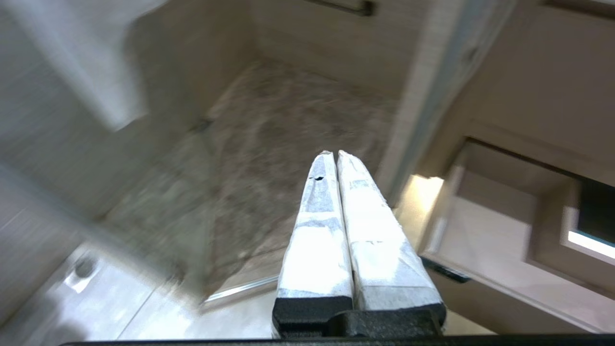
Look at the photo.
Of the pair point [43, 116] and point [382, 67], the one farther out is point [382, 67].
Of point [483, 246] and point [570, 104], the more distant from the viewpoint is point [483, 246].
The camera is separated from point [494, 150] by 78 cm.
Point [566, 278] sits 75 cm from the camera.
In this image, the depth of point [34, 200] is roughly 82 cm.
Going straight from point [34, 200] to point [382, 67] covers 121 cm.
